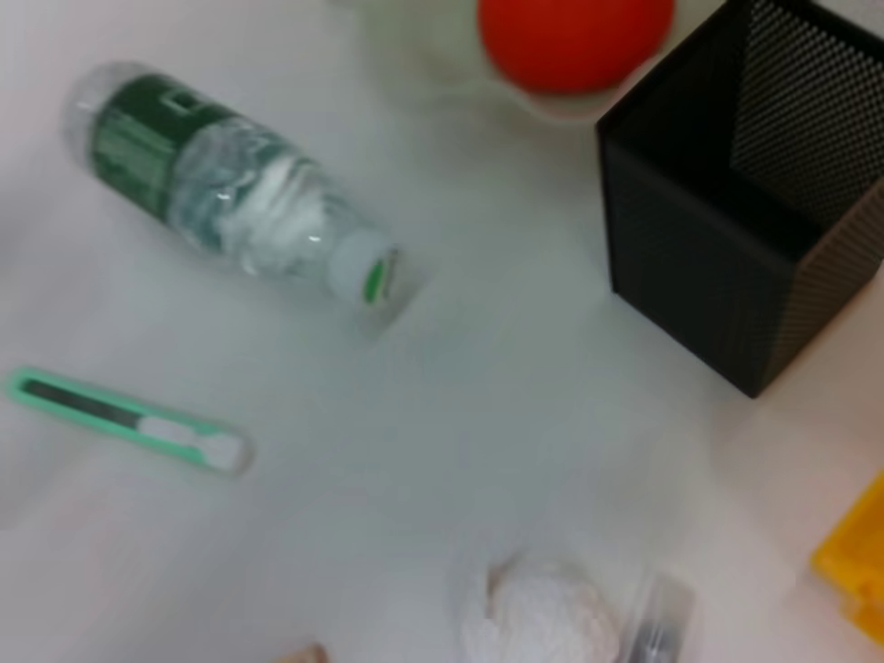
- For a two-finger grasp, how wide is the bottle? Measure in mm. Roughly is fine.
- 57 mm.
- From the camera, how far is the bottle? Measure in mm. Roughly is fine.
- 339 mm.
